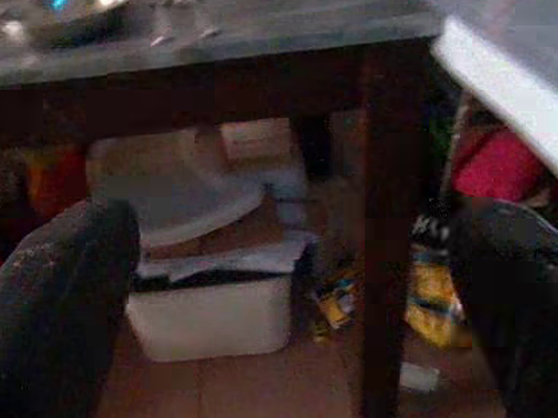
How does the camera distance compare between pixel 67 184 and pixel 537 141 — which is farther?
pixel 67 184

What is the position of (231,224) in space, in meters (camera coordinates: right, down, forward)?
(-0.083, 0.028, 0.958)

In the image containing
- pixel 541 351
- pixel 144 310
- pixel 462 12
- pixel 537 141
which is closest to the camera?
pixel 541 351

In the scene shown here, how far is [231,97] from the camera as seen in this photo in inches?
19.38

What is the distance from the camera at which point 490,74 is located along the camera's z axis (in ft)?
1.381

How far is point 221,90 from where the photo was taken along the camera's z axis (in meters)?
0.487

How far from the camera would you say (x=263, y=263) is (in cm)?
92.3

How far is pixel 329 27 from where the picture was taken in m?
0.474

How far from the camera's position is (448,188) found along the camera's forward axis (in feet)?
3.380

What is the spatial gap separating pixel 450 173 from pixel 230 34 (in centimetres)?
62.3

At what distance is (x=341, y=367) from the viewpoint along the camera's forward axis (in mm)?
1022

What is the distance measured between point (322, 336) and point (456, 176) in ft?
1.306

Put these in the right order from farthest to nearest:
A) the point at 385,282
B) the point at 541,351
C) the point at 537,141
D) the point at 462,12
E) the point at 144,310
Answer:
the point at 144,310 > the point at 385,282 > the point at 462,12 > the point at 537,141 > the point at 541,351

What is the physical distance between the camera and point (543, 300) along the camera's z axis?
0.231ft

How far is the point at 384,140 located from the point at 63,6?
360 millimetres

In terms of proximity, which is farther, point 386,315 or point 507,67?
point 386,315

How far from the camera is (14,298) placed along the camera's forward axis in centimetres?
6.5

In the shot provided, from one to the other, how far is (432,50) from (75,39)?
1.072 feet

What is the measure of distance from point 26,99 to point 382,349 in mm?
536

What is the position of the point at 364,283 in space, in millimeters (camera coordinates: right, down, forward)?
(102, 90, 659)

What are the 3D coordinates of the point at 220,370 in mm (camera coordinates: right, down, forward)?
(-111, 309, 1044)

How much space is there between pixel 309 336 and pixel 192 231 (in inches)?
13.86

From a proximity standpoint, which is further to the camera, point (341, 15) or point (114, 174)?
point (114, 174)
